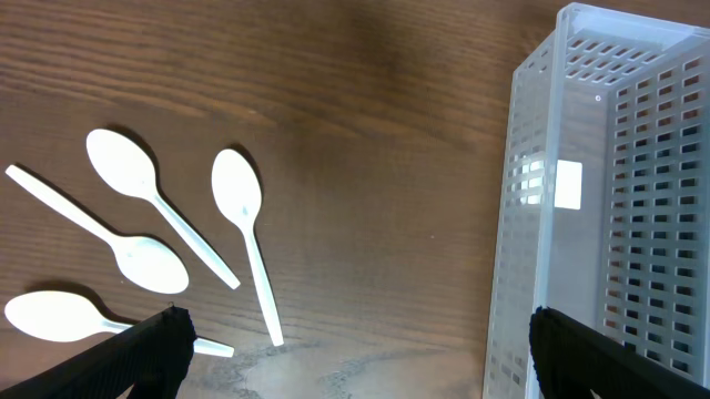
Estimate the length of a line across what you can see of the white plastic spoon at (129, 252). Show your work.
True size ≈ 14.9 cm
Edges: (26, 190), (186, 286)
Size in pixels = √((186 − 26)² + (286 − 190)²) = 187 px
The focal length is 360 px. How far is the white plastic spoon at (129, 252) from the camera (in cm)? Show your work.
Depth = focal length × true size ÷ size in pixels = 360 × 14.9 ÷ 187 = 28.7 cm
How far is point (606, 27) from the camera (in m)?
0.270
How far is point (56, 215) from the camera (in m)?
0.290
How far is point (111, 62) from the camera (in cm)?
30.4
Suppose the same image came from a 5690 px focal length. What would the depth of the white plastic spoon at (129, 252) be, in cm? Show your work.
Depth = focal length × true size ÷ size in pixels = 5690 × 14.9 ÷ 187 = 453.4 cm
